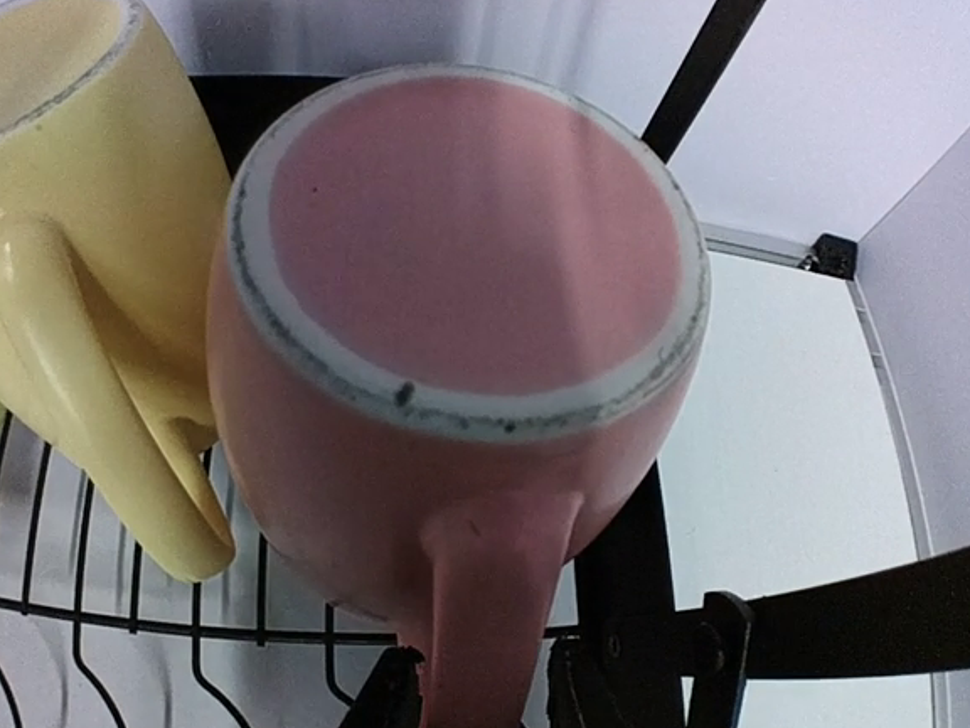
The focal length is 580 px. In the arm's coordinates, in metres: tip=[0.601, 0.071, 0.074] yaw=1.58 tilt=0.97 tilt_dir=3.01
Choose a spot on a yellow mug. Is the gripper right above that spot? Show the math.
Yellow mug: pixel (76, 224)
Where the gripper would land: (480, 671)
Gap right in the image ≈ -0.070 m
Gap up in the image ≈ 0.055 m
Image right, in the arm's axes = (cos(yaw), sin(yaw)) = (cos(1.58), sin(1.58)) = (-0.009, 1.000)
Image up, in the arm's axes = (-sin(yaw), cos(yaw)) = (-1.000, -0.009)
Move = gap right × image right + gap up × image up = -0.070 × (-0.009, 1.000) + 0.055 × (-1.000, -0.009) = (-0.054, -0.070) m
New position = tip + move = (0.601, 0.071) + (-0.054, -0.070) = (0.547, 0.001) m
Length of the move = √((-0.054)² + (-0.070)²) = 0.088 m
Lined up (within 0.02 m)? 0.088 ≥ 0.02, so no
